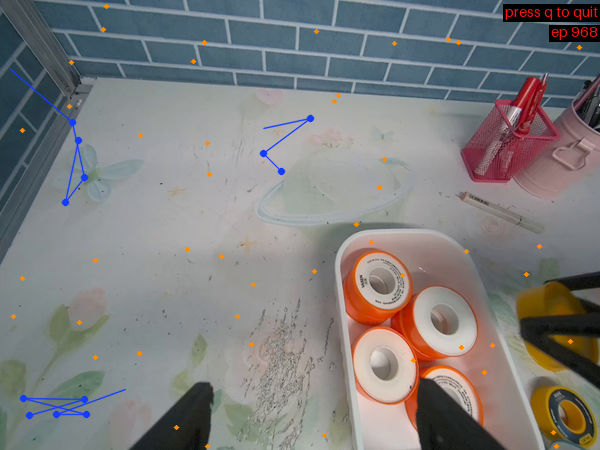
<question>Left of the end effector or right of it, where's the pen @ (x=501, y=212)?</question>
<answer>right</answer>
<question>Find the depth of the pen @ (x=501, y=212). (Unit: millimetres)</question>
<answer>around 409 mm</answer>
